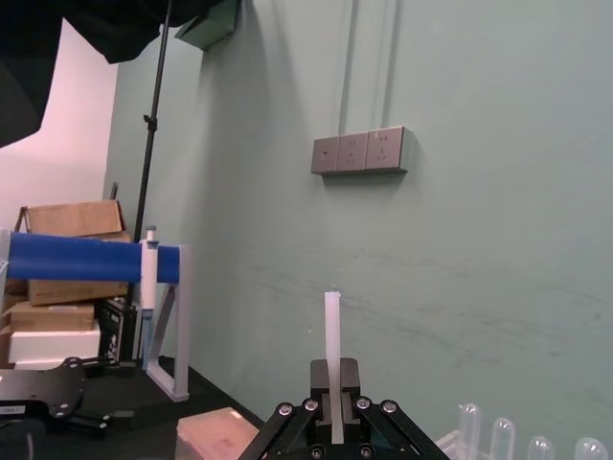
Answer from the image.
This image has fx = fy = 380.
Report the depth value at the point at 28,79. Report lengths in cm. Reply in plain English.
Relative to the camera, the point at 28,79 sits at a depth of 106.7 centimetres.
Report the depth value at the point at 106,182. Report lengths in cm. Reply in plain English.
Relative to the camera, the point at 106,182 sits at a depth of 241.6 centimetres.
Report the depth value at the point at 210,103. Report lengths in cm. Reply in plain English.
Relative to the camera, the point at 210,103 sits at a depth of 144.3 centimetres.
